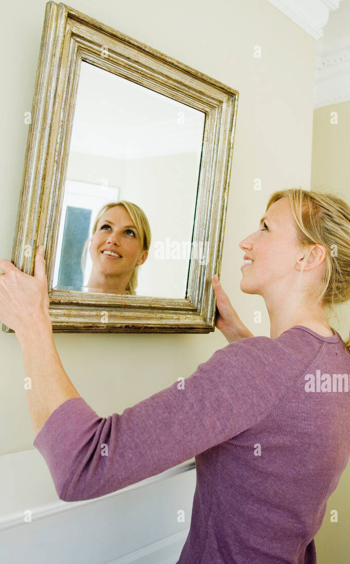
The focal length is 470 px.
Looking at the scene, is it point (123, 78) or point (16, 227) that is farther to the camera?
point (123, 78)

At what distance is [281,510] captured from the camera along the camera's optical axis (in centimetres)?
97

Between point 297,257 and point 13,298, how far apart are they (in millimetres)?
688

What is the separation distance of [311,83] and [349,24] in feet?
2.13

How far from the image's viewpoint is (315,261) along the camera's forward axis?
1173 mm

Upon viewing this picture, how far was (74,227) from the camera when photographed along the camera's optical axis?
118 centimetres

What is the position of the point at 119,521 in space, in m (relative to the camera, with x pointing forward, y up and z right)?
(1.39, -0.70, -0.16)

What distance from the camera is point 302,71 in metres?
2.07

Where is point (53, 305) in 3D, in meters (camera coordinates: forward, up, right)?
(1.16, -0.06, -0.30)

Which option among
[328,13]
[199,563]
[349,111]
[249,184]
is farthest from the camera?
[349,111]

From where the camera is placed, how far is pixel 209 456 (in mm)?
1054

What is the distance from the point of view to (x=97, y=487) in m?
0.79

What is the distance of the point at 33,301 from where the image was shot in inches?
39.9

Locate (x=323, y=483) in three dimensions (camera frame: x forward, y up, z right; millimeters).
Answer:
(991, -421, 310)

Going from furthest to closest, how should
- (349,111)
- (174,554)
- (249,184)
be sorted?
(349,111), (249,184), (174,554)

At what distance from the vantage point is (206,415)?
2.73 ft

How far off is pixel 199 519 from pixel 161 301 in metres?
0.59

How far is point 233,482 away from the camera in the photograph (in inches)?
39.0

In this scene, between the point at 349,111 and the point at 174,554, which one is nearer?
the point at 174,554

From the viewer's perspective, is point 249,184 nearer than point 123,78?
No

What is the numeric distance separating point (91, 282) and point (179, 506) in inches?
33.1

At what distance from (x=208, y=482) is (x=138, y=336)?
53cm

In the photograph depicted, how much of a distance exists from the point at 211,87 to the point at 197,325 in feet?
2.48
